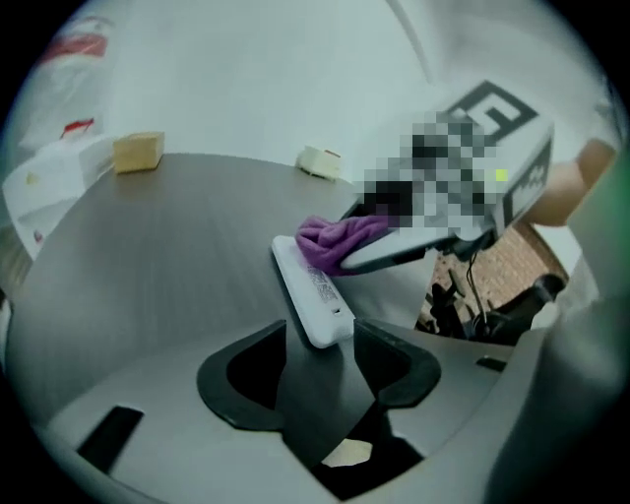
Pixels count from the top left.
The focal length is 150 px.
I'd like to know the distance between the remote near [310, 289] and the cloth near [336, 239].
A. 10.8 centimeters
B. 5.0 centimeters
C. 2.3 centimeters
B
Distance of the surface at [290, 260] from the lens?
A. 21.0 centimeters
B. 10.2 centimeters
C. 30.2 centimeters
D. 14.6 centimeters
D
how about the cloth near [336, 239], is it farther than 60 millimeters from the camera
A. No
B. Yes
B
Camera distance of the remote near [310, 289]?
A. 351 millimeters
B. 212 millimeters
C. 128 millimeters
C
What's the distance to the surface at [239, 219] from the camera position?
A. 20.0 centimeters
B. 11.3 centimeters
A
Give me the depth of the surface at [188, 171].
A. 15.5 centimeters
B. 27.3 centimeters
B
